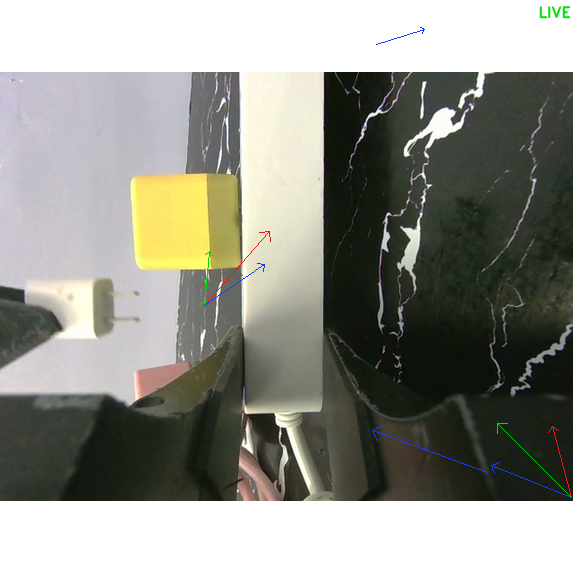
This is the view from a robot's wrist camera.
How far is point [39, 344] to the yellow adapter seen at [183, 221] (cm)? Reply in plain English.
Going straight from point [39, 344] to the yellow adapter seen at [183, 221] covers 8.3 centimetres.

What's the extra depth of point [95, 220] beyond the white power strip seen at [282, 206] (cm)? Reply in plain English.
Measured from the camera, point [95, 220] sits behind the white power strip seen at [282, 206] by 29.2 centimetres.

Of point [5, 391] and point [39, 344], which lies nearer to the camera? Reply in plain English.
For point [5, 391] versus point [39, 344], closer to the camera is point [39, 344].

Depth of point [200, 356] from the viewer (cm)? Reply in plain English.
Point [200, 356] sits 36.4 centimetres from the camera.

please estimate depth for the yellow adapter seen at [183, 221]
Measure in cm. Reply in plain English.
From the viewpoint of this photo, the yellow adapter seen at [183, 221] is 14.8 centimetres away.

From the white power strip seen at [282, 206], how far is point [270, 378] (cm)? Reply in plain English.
The white power strip seen at [282, 206] and point [270, 378] sit about 6.5 centimetres from each other.

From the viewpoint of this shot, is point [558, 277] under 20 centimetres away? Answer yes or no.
Yes.

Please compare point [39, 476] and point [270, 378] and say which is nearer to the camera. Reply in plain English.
Depth-wise, of point [39, 476] and point [270, 378], the nearer is point [39, 476].

